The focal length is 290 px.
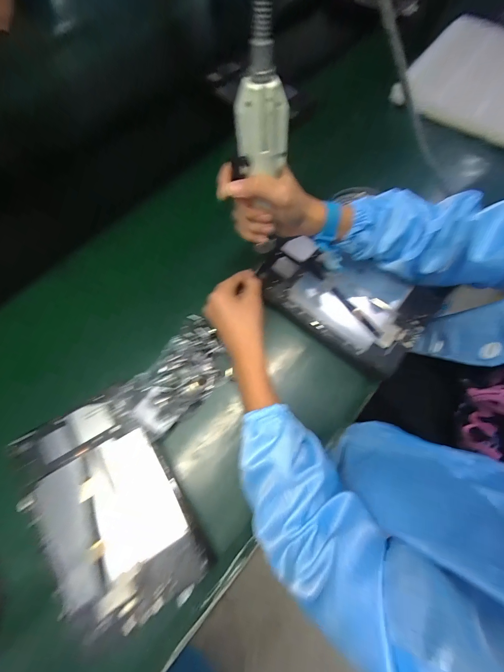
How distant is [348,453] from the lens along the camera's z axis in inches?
15.00

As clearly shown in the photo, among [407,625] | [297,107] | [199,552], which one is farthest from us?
[297,107]

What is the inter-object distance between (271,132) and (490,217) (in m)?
0.271

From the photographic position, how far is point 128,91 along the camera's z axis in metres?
0.928

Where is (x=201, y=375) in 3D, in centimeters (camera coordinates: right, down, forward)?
(-6.9, 5.4, 38.9)

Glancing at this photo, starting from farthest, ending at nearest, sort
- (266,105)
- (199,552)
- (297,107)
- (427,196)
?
(427,196), (297,107), (199,552), (266,105)

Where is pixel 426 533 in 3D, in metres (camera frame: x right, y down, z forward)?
(0.134, 0.152, 0.219)

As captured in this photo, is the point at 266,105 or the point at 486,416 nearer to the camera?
the point at 266,105

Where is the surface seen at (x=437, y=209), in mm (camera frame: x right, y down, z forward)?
(236, -161, 363)

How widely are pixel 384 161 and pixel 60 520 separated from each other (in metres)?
1.119

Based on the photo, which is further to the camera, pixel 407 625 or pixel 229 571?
pixel 229 571

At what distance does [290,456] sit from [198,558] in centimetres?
14.9

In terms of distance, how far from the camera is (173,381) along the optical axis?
1.246 ft

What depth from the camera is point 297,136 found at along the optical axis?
0.811m

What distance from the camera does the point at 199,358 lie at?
0.400m

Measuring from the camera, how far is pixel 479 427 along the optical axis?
271mm

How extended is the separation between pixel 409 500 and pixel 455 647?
95 mm

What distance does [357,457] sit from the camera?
365mm

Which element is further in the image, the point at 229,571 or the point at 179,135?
the point at 179,135

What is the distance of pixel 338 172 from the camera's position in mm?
926

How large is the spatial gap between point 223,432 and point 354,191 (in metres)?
0.457

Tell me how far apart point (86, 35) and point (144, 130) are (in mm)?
248

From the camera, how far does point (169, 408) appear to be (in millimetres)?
370
